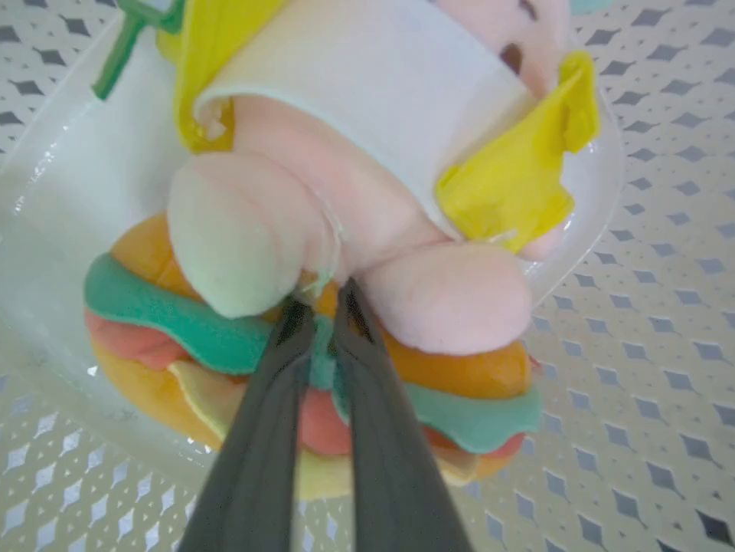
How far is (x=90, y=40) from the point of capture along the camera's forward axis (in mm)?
118

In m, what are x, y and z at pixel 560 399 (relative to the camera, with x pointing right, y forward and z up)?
(0.069, 0.141, -0.045)

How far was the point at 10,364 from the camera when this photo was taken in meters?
0.134

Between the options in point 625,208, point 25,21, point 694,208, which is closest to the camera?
point 25,21

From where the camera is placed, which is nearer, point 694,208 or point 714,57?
point 714,57

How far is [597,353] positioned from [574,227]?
58 mm

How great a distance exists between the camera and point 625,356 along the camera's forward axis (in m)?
0.132

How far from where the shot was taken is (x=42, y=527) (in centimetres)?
11.6

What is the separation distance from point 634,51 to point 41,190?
22.8cm

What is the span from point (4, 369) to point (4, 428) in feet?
0.077

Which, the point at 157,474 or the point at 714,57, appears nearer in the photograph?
the point at 714,57

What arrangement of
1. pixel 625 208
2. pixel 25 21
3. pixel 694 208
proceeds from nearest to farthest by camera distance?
1. pixel 25 21
2. pixel 694 208
3. pixel 625 208

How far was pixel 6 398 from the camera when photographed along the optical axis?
0.127 metres

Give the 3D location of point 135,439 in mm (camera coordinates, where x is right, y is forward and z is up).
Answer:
(-106, 161, -75)

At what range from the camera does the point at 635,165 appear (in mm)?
149

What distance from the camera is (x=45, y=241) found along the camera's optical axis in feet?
0.479

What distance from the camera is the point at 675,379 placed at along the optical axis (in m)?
0.118

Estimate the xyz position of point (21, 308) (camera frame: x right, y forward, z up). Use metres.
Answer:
(-0.148, 0.144, -0.014)

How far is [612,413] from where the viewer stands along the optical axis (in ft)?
0.412

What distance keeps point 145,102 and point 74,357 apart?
4.61 inches

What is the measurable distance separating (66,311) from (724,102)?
0.847 feet

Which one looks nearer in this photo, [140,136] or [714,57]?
[714,57]
